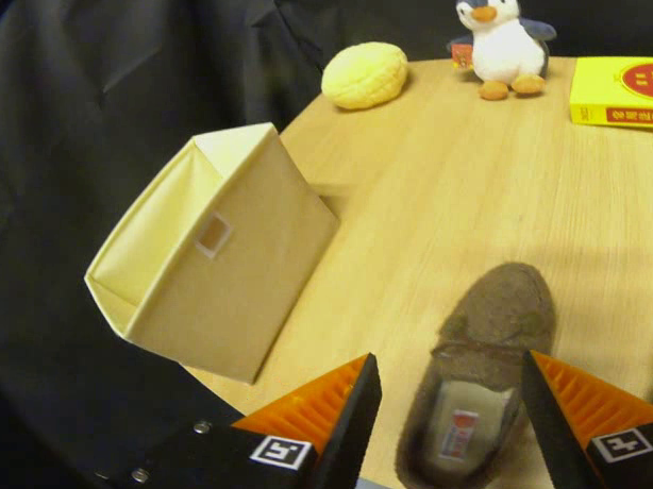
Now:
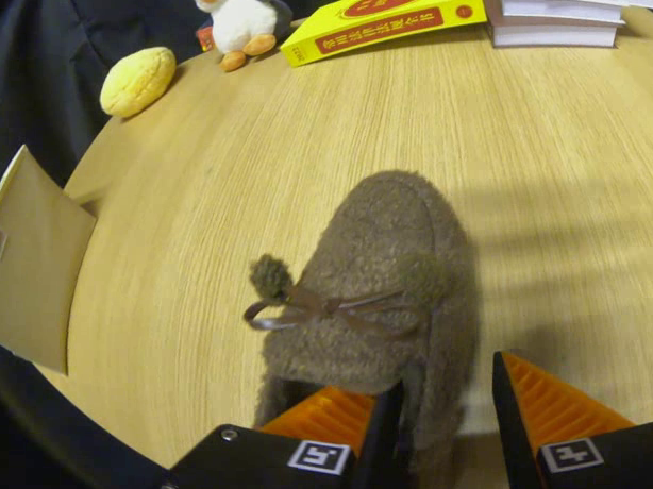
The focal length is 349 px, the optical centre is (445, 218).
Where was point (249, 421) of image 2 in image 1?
hidden
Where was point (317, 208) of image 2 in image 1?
[652, 290]
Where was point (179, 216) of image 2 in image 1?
[490, 261]
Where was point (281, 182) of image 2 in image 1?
[613, 256]
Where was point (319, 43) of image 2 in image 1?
[609, 111]
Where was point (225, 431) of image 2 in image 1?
on the gripper
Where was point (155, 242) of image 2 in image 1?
[457, 282]
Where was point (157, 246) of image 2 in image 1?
[462, 286]
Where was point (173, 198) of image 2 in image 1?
[474, 238]
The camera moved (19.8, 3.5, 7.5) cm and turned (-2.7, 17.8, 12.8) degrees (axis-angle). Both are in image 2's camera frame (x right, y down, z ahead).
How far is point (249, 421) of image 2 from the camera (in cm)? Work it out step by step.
In image 1: hidden, so can't triangulate
Estimated depth ~ 15.4 cm
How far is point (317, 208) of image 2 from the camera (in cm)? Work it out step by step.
In image 1: (652, 290)
Lens distortion: too large to triangulate
Estimated depth ~ 24.1 cm
